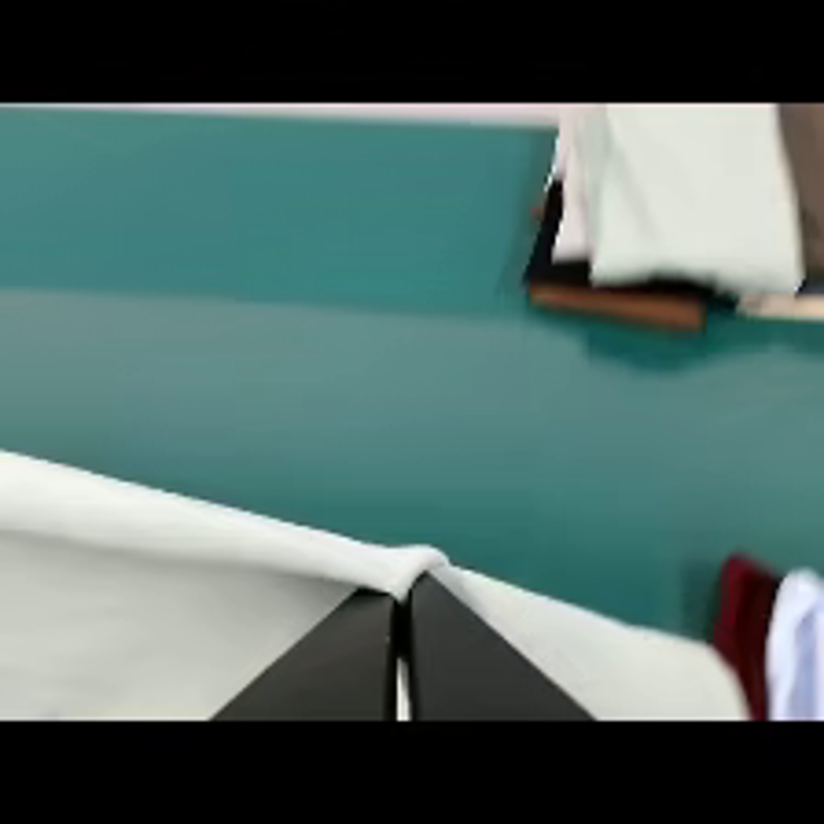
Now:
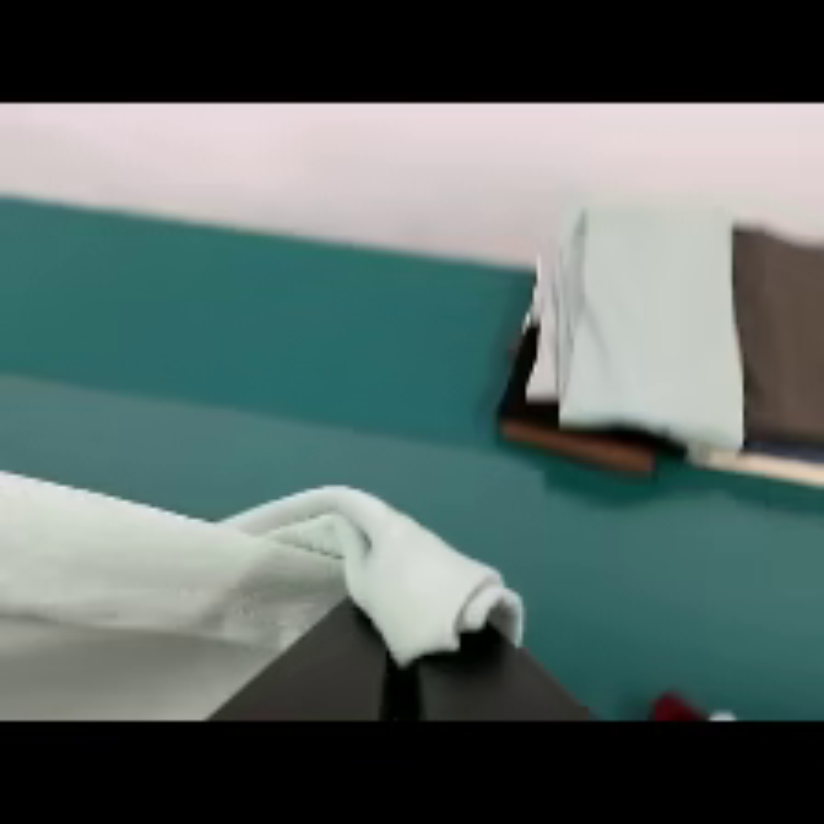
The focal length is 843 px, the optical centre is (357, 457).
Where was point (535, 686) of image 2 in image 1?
on the gripper
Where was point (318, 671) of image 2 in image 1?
on the gripper
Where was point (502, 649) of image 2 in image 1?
on the gripper
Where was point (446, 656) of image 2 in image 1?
on the gripper
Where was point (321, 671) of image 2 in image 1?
on the gripper
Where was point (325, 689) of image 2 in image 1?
on the gripper
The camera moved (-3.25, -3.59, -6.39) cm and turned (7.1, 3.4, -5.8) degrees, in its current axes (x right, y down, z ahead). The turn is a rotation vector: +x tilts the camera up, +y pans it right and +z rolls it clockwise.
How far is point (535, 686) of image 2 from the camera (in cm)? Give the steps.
Same point in image 1: it moves with the camera, so can't triangulate
Estimated depth: about 11.2 cm
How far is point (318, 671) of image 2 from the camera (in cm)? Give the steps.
Same point in image 1: it moves with the camera, so can't triangulate
Estimated depth: about 11.8 cm
